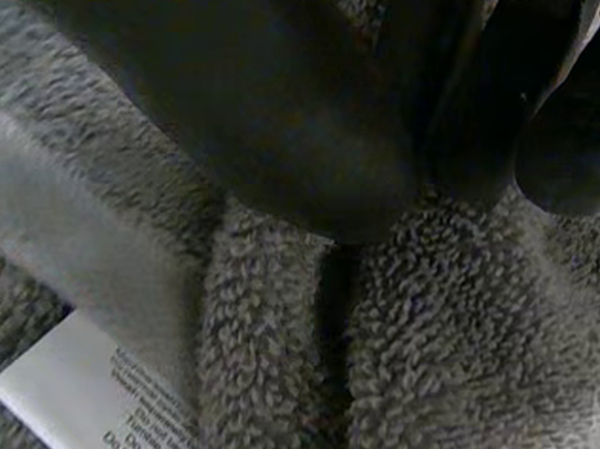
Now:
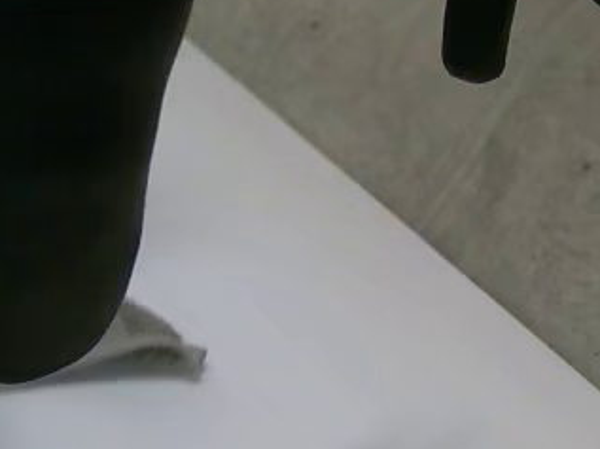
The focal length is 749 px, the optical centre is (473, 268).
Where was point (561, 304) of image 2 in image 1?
out of view
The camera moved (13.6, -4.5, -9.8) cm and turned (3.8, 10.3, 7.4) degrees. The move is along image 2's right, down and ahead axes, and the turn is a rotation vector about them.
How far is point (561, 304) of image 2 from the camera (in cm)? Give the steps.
In image 1: out of view, so can't triangulate
Estimated depth ~ 68.2 cm
